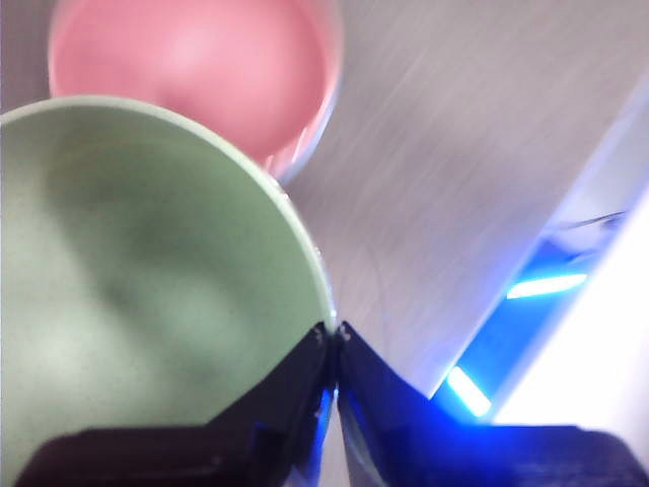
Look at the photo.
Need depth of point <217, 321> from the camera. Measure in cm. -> 17.8
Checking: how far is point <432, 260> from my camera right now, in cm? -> 32.5
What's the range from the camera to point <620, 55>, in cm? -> 33.6
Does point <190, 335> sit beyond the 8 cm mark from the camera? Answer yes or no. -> yes
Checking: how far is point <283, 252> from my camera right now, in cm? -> 15.9
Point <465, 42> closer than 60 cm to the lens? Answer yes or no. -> yes
